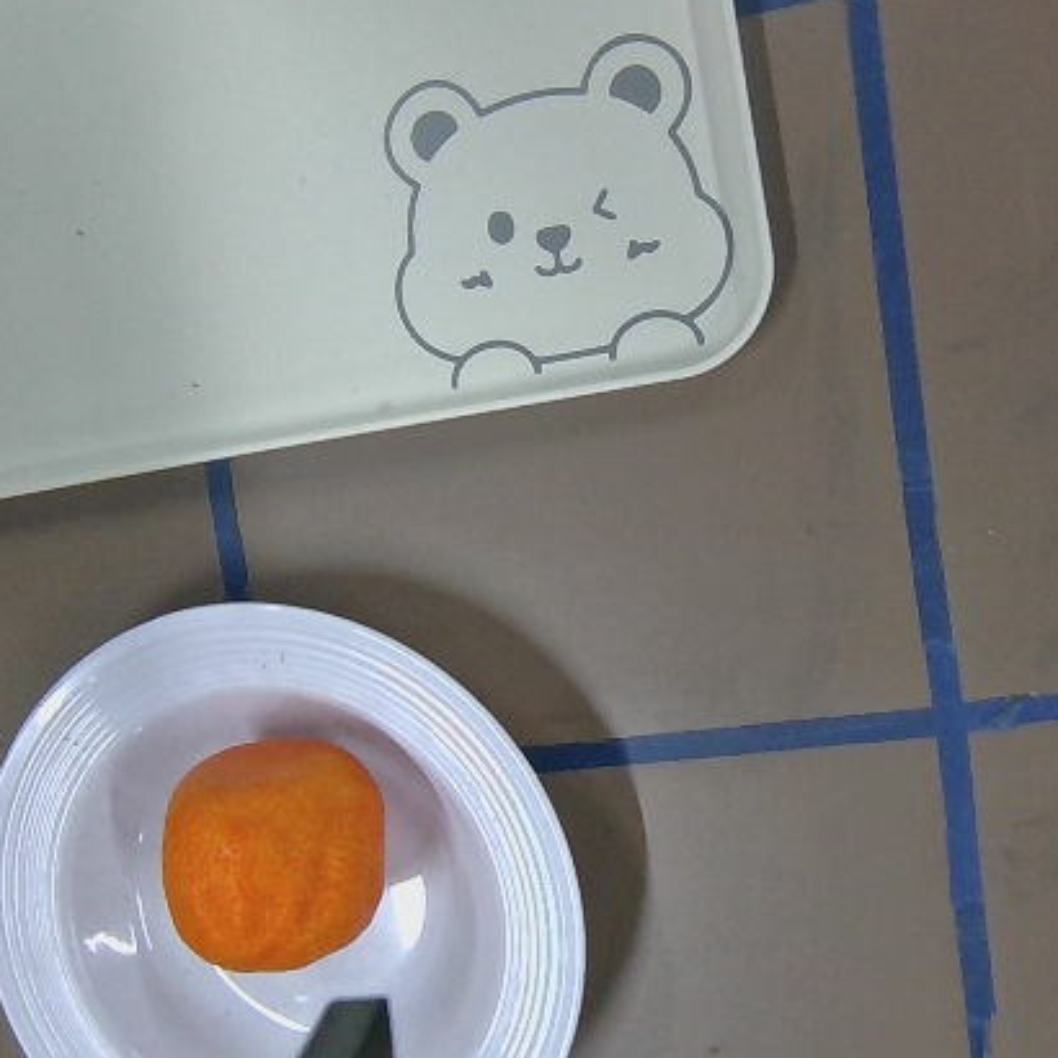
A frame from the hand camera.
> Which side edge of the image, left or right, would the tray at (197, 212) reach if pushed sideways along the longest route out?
right
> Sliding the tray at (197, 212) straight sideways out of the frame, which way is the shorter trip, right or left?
left
